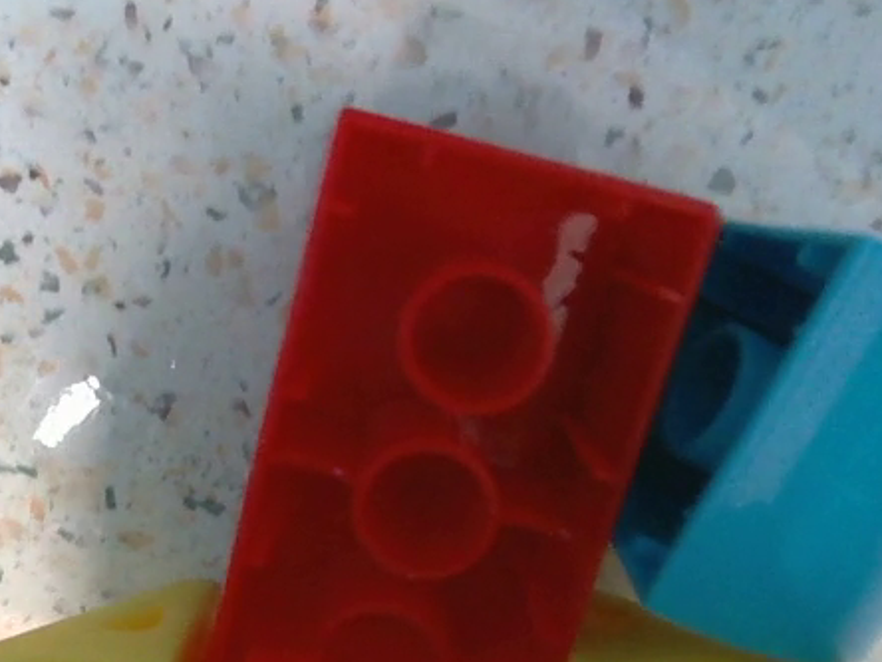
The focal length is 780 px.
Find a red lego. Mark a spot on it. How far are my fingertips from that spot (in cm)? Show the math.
Where the fingertips would meet: pixel (368, 617), depth ≈ 9.3 cm
Red lego: pixel (453, 478), depth ≈ 6.8 cm
Forward = object depth − fingertip depth = 6.8 − 9.3 = -2.5 cm
Right of the fingertips ≈ 0.7 cm
Down from the fingertips ≈ -2.1 cm
Total distance = √(forward² + right² + down²) = √((-2.5)² + 0.7² + (-2.1)²) = 3.3 cm
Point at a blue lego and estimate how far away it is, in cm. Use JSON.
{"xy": [801, 440], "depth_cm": 5.7}
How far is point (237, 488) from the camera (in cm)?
9.3
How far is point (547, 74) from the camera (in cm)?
8.2
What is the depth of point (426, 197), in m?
0.064
